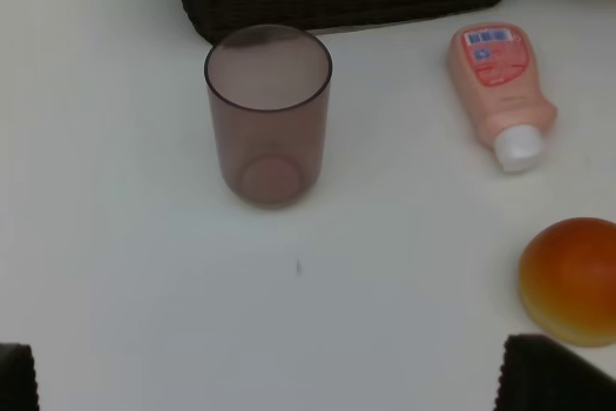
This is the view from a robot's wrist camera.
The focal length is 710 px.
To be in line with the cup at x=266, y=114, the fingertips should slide 0.8 cm right.
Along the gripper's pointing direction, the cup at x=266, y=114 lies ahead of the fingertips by 24.1 cm.
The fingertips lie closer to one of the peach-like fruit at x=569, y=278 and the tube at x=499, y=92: the peach-like fruit.
